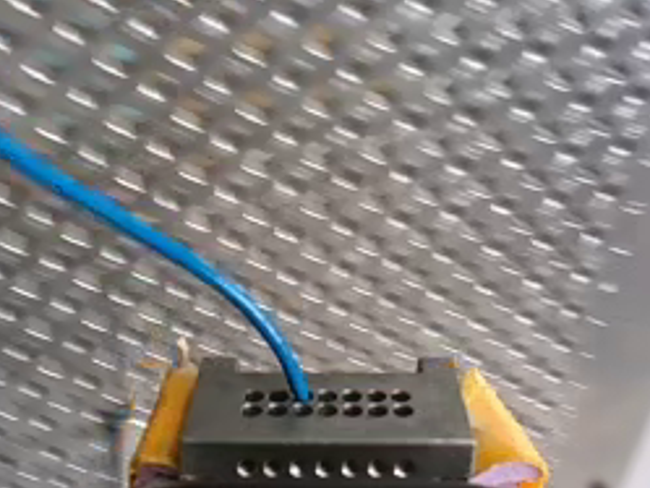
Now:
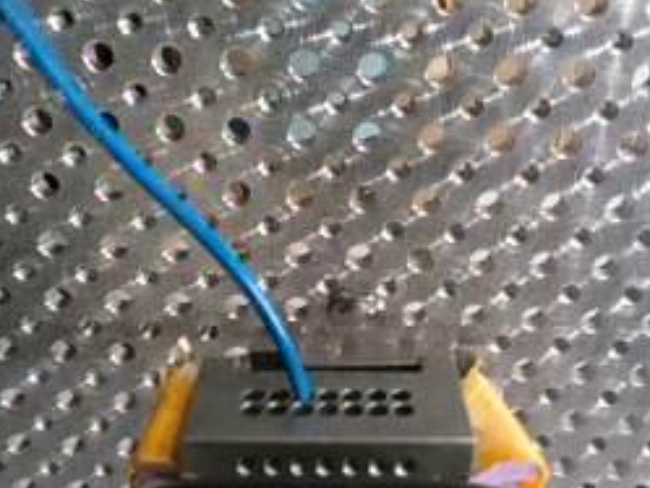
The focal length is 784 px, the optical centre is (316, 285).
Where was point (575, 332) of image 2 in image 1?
hidden
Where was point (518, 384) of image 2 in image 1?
hidden
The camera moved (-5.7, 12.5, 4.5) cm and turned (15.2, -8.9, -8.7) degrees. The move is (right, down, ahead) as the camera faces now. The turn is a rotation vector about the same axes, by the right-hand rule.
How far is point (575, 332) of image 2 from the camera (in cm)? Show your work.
Match in image 1: hidden, so can't triangulate
Depth by eye: about 26.7 cm
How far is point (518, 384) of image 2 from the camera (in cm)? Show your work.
Match in image 1: hidden, so can't triangulate
Depth by eye: about 27.6 cm
